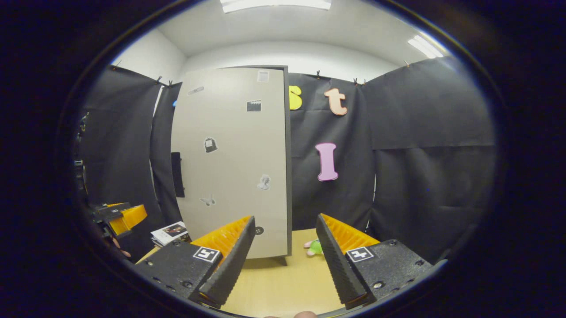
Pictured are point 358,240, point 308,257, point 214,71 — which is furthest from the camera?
point 308,257

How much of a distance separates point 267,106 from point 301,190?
0.807m

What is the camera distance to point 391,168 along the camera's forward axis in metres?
0.995

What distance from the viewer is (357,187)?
1.158 m

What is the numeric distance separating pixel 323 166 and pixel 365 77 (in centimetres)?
169.3

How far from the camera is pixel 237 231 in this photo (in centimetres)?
11.1

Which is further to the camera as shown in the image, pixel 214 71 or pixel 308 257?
pixel 308 257

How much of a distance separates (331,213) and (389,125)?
3.468ft

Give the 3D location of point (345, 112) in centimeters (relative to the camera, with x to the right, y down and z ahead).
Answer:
(64.0, -59.2, 131.9)

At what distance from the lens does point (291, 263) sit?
540mm

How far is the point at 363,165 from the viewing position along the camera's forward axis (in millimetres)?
1190

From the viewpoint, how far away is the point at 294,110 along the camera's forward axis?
122.9 centimetres

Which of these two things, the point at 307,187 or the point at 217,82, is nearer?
the point at 217,82

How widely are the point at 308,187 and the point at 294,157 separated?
0.965 ft

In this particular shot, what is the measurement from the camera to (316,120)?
1.232m

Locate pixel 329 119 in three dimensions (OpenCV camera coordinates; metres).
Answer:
(0.434, -0.461, 1.257)

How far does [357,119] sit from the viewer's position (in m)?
1.274

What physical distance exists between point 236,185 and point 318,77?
62.70 inches

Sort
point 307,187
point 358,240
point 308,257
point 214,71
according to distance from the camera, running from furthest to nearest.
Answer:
point 307,187 > point 308,257 > point 214,71 > point 358,240

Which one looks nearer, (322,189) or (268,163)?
(268,163)

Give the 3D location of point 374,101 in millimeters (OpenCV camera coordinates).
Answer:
(986, -751, 1188)

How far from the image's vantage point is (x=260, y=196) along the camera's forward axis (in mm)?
444

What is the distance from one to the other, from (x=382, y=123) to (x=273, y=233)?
139.5 cm
